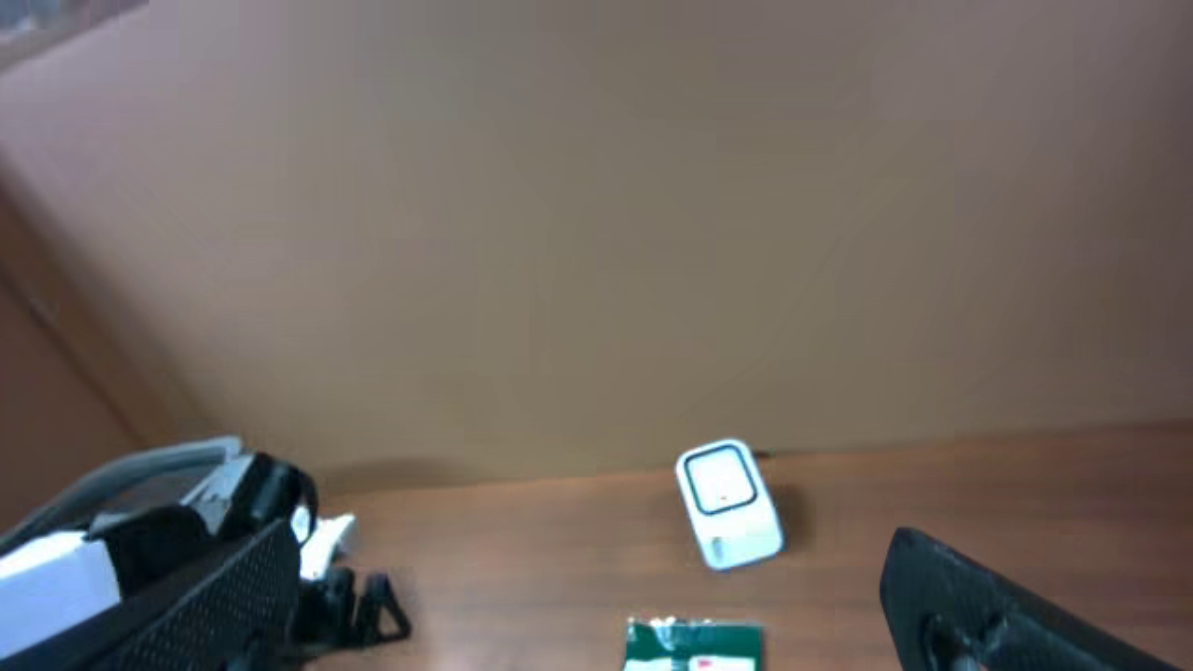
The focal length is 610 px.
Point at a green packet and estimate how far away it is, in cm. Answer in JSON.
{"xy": [673, 643], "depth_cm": 61.4}
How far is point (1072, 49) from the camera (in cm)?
50.7
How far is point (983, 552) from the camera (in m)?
0.60
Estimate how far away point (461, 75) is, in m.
0.64
